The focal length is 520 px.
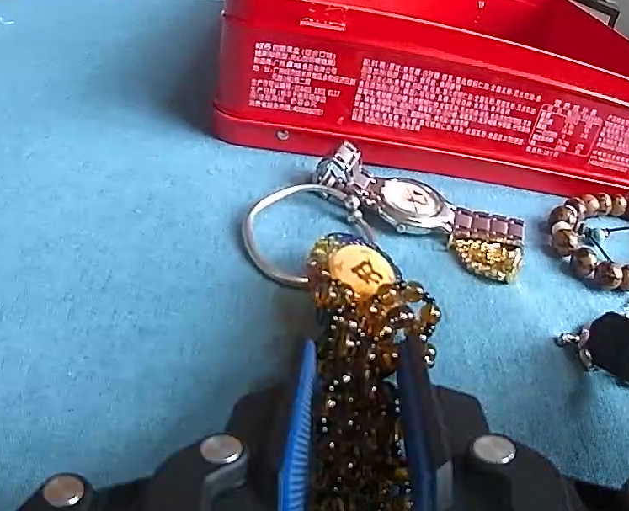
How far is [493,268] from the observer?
17.5 cm

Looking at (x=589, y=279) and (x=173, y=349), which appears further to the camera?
(x=589, y=279)

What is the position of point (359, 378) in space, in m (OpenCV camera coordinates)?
(0.010, 0.028, 0.115)

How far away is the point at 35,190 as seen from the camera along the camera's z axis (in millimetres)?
175

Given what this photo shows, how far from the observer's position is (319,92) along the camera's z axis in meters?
0.202

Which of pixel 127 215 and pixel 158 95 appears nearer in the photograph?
pixel 127 215

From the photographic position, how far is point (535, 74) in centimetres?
19.2

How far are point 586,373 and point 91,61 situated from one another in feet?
0.961

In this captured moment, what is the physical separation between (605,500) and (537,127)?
179mm

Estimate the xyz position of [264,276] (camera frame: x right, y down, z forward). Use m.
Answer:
(-0.016, 0.007, 0.162)

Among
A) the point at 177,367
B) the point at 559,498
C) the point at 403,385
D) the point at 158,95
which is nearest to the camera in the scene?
the point at 559,498

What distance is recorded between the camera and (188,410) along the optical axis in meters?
0.122

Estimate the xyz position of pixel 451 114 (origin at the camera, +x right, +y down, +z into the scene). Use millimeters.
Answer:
(57, -59, 206)

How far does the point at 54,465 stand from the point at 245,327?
0.216 feet

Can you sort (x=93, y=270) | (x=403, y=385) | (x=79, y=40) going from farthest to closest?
1. (x=79, y=40)
2. (x=93, y=270)
3. (x=403, y=385)

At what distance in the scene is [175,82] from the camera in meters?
0.260

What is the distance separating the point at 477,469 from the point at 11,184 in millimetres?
185

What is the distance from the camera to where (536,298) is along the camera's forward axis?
17.2cm

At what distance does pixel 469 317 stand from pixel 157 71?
21.5 centimetres

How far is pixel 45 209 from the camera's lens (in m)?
0.168

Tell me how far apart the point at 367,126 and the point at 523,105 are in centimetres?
6.8

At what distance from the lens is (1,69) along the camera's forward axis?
250 mm

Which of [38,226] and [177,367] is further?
[38,226]
